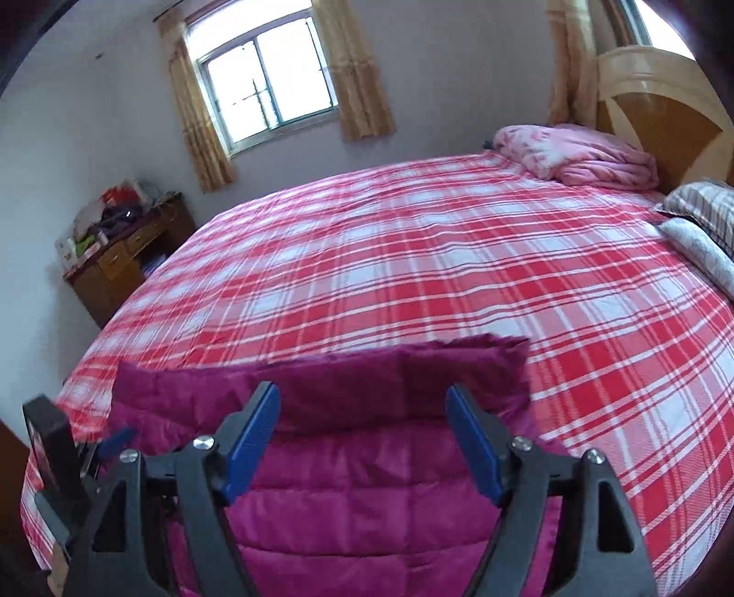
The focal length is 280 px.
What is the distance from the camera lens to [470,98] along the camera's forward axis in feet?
4.640

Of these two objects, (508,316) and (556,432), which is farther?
(508,316)

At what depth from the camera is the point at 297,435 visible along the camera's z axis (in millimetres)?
226

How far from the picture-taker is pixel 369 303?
0.382 m

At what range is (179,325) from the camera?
48.3cm

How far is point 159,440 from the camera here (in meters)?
0.224

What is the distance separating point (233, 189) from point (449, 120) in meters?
1.771

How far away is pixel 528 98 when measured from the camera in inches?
50.96

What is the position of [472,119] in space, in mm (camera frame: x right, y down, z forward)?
(800, -1362, 1518)

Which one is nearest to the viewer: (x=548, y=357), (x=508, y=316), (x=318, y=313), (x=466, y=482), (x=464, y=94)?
(x=466, y=482)

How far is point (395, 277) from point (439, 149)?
1.782 metres

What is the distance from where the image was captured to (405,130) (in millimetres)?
1649

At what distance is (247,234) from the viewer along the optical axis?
2.610 ft

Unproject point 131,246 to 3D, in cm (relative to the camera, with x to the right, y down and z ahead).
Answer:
(-163.5, -48.0, 148.8)

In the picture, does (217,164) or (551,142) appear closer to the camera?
(551,142)

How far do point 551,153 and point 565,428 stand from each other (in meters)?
0.770

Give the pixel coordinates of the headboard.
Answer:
(665, 110)

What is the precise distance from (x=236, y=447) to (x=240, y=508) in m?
0.169
